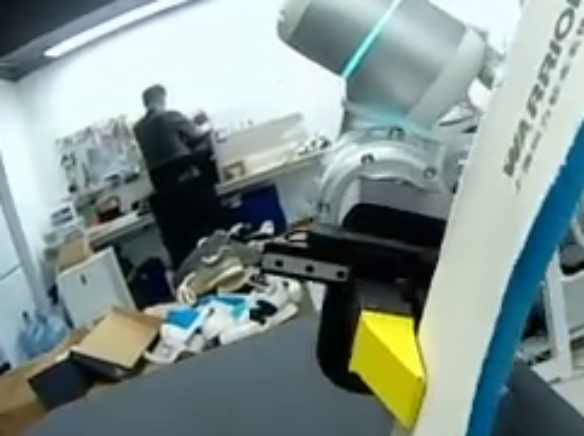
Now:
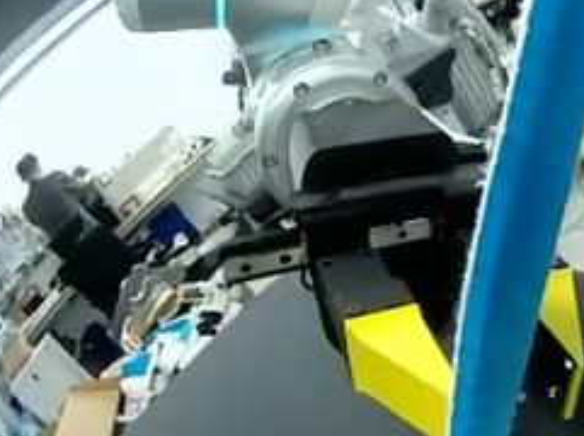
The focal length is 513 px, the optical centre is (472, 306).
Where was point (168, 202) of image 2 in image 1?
[270, 183]
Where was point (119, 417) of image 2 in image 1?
[147, 354]
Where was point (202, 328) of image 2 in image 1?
[254, 313]
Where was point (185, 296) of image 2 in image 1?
[251, 279]
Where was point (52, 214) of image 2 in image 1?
[157, 147]
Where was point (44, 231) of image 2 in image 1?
[146, 157]
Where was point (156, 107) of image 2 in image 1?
[293, 94]
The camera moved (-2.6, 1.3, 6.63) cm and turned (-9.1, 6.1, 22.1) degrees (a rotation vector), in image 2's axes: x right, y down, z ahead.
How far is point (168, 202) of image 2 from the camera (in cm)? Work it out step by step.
Same point in image 1: (270, 183)
Lens distortion: too large to triangulate
Depth ≈ 359.6 cm
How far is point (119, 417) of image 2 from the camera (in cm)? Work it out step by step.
Same point in image 1: (147, 354)
Lens distortion: too large to triangulate
Depth ≈ 112.3 cm
